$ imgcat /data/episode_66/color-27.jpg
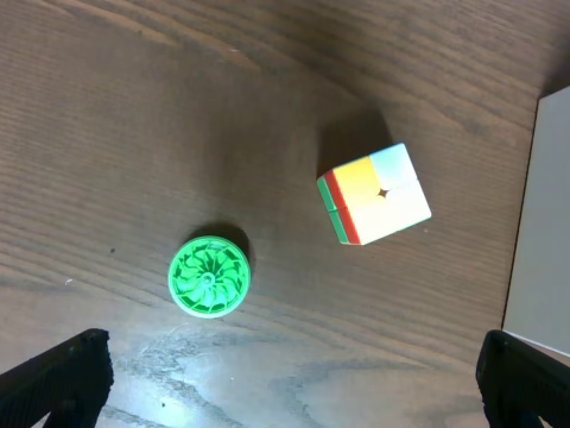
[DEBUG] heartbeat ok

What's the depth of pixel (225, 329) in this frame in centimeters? 26.7
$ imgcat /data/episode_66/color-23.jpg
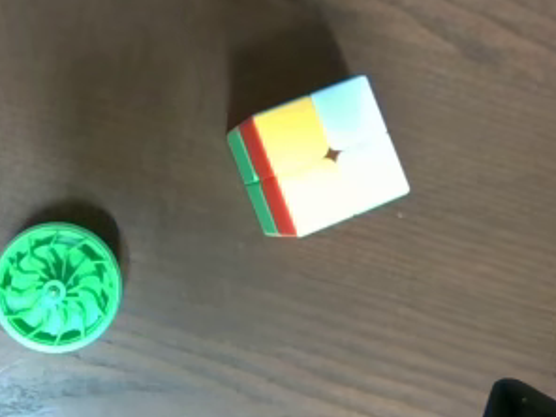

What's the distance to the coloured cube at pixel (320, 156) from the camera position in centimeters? 23.6
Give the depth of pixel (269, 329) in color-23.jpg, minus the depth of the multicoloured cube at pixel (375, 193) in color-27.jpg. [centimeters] 5.0
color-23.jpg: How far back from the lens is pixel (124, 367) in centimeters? 26.3
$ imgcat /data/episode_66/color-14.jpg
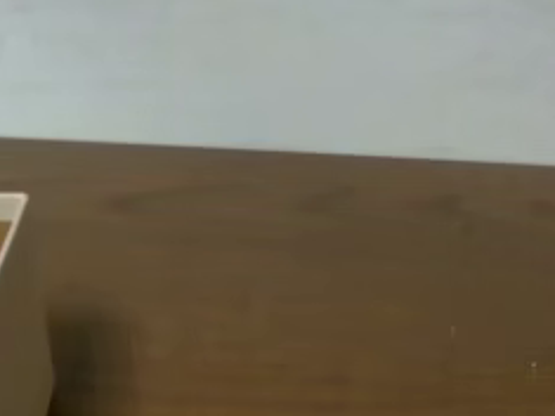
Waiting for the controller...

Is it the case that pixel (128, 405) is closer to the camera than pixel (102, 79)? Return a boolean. true
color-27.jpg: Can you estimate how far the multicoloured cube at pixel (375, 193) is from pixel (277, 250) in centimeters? 8.3
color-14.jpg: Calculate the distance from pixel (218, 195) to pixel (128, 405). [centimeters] 22.2
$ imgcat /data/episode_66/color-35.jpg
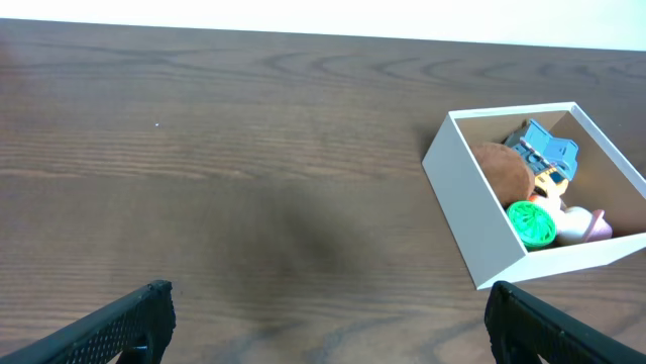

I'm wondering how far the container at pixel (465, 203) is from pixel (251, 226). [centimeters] 25.2
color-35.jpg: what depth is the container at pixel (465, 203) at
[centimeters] 37.7
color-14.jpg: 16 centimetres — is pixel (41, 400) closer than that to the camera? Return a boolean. false
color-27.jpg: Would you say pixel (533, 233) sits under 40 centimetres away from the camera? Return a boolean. true
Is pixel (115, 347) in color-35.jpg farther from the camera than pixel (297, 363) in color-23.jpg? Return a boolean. false
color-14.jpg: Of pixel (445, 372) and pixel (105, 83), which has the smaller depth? pixel (445, 372)
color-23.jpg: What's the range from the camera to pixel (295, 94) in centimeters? 28.8
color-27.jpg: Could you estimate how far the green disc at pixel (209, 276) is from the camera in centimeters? 24.1
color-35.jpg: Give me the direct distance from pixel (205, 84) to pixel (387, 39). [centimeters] 36.0
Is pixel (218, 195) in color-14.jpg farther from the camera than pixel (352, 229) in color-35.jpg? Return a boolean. true
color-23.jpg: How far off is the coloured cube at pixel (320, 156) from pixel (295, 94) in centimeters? 6.2
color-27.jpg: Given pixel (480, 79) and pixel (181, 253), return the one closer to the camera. pixel (181, 253)
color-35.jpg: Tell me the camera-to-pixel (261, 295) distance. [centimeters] 35.1
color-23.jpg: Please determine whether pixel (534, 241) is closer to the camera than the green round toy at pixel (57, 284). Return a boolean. false
